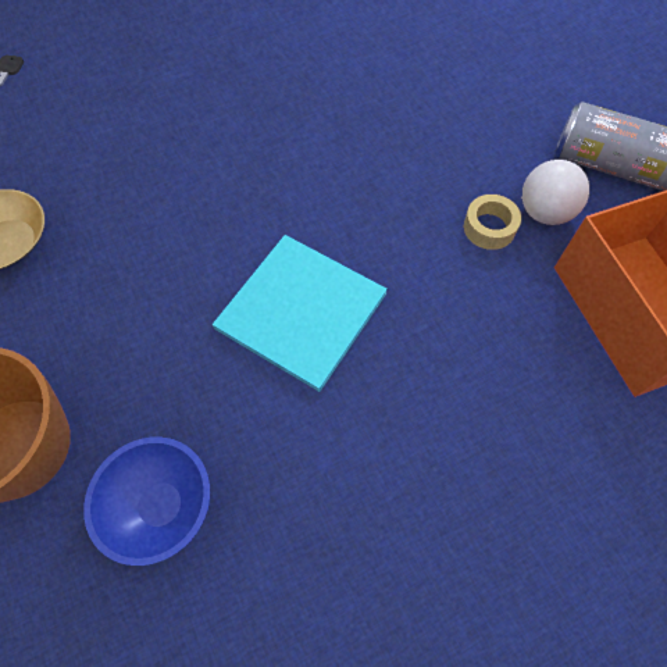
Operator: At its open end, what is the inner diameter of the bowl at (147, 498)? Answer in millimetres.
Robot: 78
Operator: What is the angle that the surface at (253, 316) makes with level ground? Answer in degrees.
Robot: 0
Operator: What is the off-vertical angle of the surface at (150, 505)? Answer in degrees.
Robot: 90
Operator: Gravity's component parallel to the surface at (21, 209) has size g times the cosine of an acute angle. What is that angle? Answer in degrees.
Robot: 43
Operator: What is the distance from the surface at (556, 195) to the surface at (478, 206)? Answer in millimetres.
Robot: 67
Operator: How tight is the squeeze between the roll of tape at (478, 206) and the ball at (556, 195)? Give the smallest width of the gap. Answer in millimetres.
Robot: 6
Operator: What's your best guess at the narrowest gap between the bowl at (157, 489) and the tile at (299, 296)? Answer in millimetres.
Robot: 96
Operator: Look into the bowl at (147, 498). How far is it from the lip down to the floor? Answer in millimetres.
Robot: 28
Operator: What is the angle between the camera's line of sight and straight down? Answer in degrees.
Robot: 25
